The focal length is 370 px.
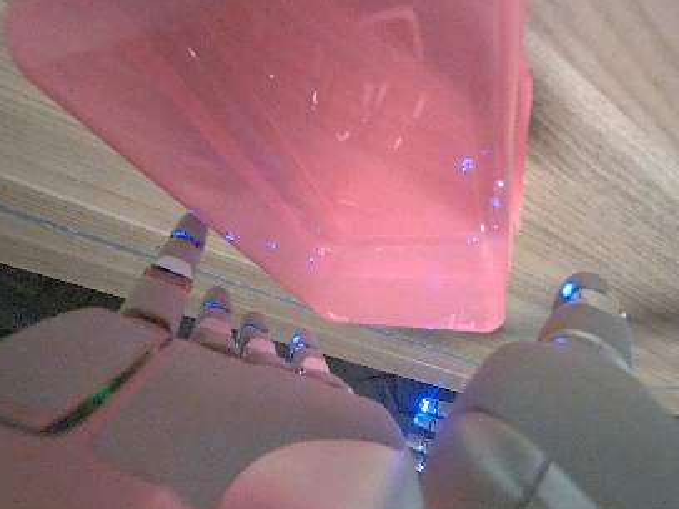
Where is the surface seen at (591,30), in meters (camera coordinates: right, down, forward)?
(0.077, -0.063, 0.114)

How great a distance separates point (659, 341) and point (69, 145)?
48.4cm

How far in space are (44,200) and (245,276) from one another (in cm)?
17.3

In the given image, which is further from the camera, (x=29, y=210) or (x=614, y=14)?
(x=29, y=210)

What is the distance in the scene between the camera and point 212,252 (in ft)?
1.124

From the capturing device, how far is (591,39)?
0.116 m

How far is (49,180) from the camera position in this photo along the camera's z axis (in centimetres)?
28.0

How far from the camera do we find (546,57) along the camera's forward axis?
0.405ft

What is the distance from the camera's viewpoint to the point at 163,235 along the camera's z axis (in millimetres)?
329

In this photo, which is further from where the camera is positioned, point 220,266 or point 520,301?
point 220,266

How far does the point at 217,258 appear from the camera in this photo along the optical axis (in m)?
0.357

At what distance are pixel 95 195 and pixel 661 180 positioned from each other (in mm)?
349

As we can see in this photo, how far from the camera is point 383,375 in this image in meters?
0.823

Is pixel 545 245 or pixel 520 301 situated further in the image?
pixel 520 301

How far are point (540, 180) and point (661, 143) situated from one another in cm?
4.5

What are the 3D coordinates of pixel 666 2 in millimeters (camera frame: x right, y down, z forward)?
(90, -64, 103)

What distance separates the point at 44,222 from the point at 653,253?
0.480 meters

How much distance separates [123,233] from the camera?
13.52 inches

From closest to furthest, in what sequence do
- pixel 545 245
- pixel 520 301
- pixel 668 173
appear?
pixel 668 173 < pixel 545 245 < pixel 520 301

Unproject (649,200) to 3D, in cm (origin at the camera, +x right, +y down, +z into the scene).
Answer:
(14.6, -2.3, 17.0)

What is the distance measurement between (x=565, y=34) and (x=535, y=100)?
2.5cm

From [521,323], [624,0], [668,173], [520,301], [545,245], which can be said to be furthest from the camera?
[521,323]

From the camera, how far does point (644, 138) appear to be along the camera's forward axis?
0.466 feet
